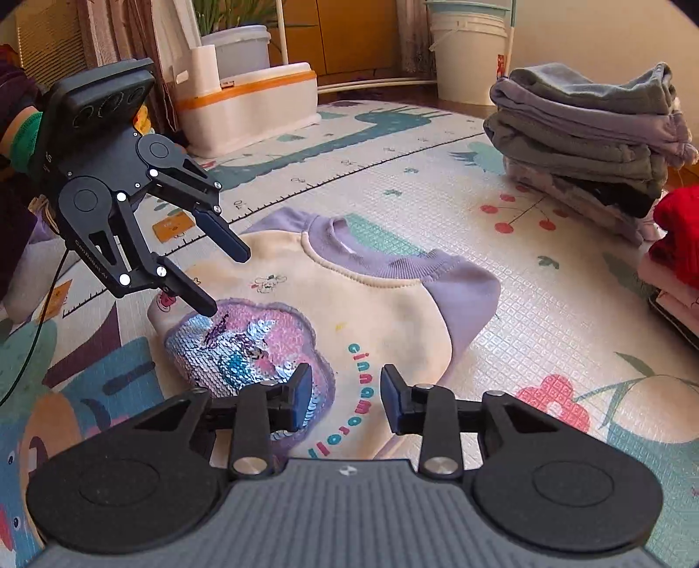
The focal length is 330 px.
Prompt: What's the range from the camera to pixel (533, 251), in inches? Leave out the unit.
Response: 12.0

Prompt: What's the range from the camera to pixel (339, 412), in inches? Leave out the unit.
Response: 6.8

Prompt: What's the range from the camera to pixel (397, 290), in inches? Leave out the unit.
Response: 9.0

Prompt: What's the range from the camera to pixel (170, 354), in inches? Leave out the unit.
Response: 8.1

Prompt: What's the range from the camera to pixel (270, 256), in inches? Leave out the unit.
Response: 11.0

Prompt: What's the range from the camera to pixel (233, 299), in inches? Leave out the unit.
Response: 9.5

